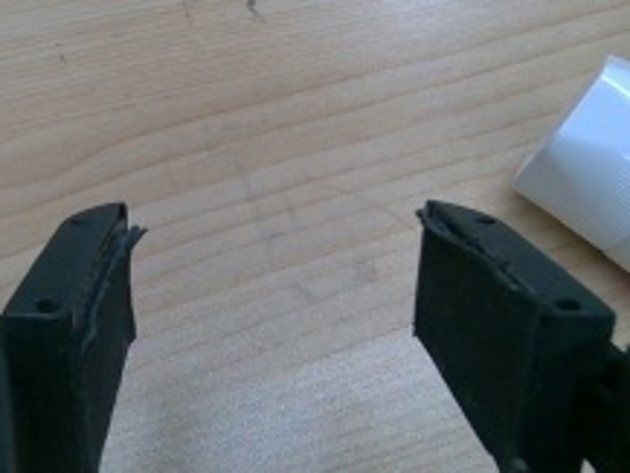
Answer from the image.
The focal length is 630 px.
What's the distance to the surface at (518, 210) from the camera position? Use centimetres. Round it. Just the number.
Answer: 17
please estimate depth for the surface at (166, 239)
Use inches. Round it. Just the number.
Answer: 6
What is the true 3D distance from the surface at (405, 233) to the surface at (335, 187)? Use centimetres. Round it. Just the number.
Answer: 2
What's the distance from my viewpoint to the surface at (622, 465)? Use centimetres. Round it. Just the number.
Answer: 7
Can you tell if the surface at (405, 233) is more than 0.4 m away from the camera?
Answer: nope
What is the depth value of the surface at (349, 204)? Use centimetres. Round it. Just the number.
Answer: 17
